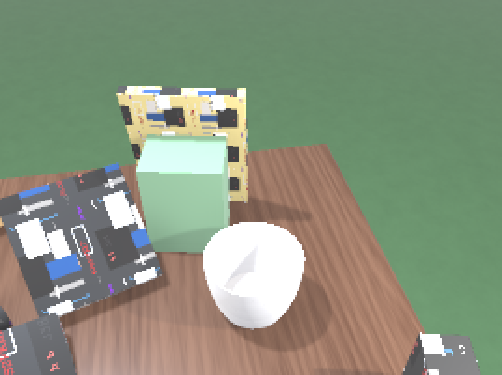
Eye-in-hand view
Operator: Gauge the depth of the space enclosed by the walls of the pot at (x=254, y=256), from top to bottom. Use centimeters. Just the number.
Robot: 6.7
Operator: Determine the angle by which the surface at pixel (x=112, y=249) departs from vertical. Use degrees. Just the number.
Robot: 53
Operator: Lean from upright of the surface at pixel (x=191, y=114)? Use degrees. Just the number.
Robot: 12
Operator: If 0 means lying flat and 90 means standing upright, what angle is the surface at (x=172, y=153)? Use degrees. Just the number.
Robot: 0
